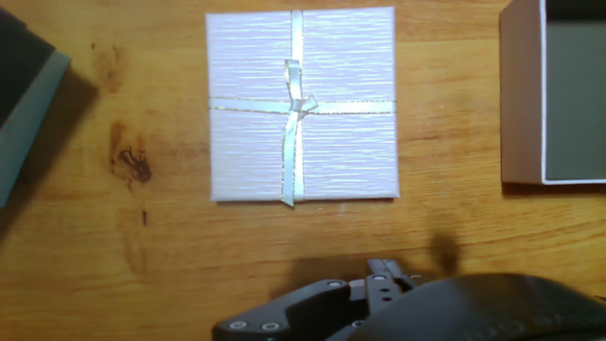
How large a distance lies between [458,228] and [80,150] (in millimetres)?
336

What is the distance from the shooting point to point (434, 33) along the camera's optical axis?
0.371 m

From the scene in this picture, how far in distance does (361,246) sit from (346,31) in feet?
0.586

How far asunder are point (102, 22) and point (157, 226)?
0.611 ft

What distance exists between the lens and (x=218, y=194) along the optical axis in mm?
340

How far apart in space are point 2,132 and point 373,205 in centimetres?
29.2

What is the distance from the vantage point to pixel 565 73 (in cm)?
36.4

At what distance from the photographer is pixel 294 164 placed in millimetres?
339

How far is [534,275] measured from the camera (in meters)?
0.365

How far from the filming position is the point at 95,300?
37.5 cm

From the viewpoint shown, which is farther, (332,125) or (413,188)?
(413,188)

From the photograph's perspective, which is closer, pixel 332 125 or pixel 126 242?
pixel 332 125

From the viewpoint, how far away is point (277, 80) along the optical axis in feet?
1.118

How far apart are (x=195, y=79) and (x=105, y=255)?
173 millimetres

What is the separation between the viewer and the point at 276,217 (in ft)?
1.219

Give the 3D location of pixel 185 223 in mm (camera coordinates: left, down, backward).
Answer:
(108, 44, -374)

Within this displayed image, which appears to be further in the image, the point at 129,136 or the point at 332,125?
the point at 129,136

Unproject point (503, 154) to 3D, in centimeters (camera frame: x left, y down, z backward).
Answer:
(-16.3, -1.5, -36.2)

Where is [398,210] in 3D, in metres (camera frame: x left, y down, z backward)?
(-0.077, 0.033, -0.369)

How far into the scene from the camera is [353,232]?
0.369 meters

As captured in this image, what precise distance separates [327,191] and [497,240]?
0.154 metres
